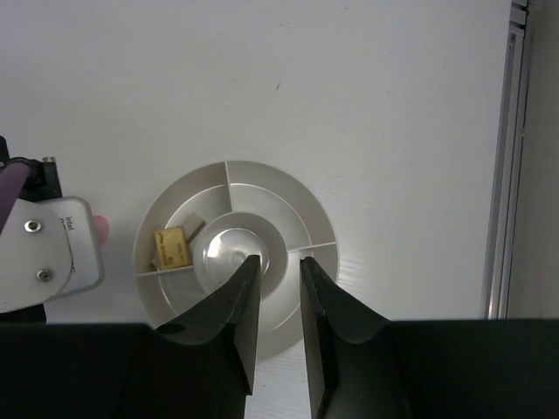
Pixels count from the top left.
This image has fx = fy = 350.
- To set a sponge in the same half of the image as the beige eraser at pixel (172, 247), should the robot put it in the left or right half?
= left
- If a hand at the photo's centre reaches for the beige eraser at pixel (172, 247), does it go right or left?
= left
